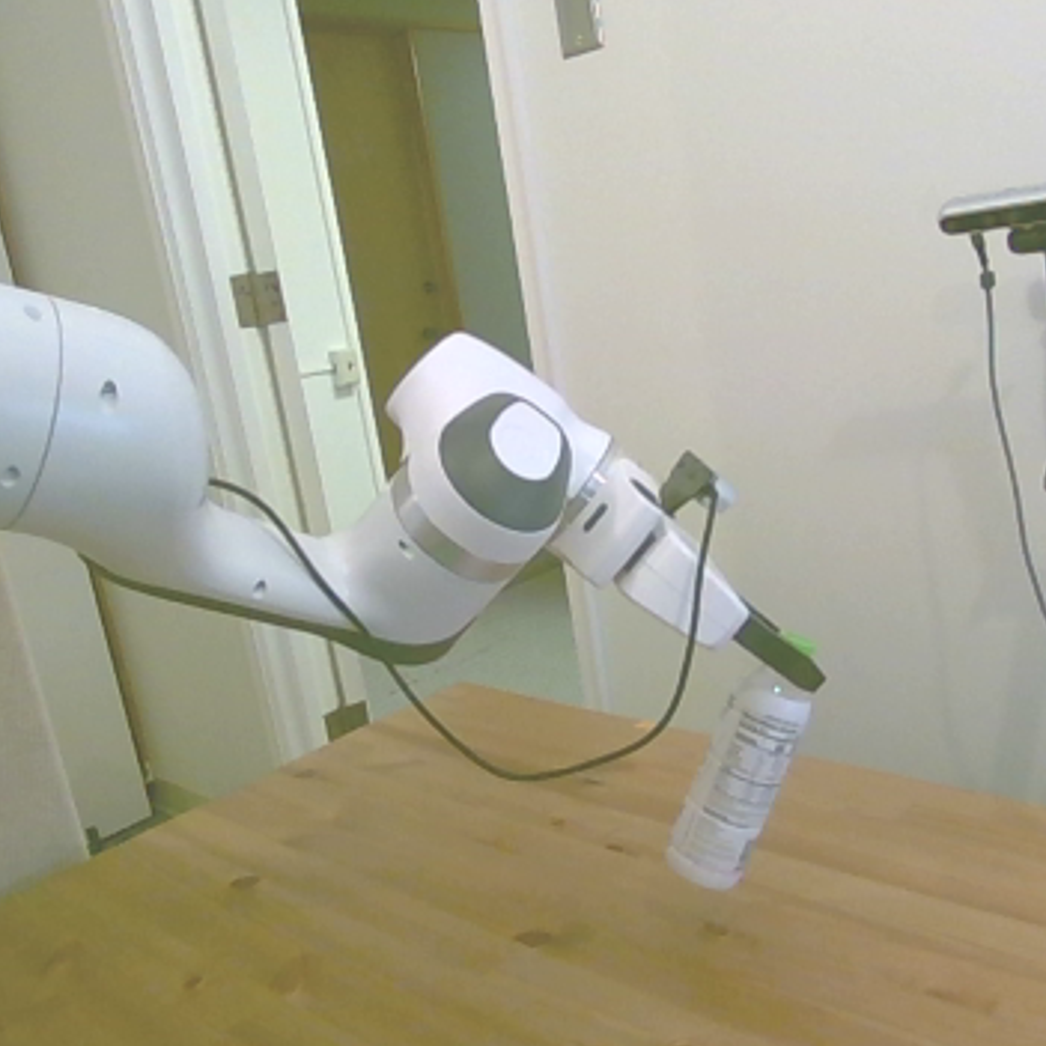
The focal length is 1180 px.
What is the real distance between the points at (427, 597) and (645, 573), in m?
0.133
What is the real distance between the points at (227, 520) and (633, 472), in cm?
25.3
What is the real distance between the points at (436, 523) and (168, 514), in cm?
16.5
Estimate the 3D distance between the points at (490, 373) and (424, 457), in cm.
9.2
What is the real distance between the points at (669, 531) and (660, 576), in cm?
2.8
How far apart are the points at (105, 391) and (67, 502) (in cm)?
5.1
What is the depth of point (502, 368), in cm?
75.7
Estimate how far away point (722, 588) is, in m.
0.727
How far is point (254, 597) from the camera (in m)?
0.661
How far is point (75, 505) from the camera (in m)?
0.514
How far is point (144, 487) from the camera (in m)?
0.529
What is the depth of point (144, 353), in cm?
53.1
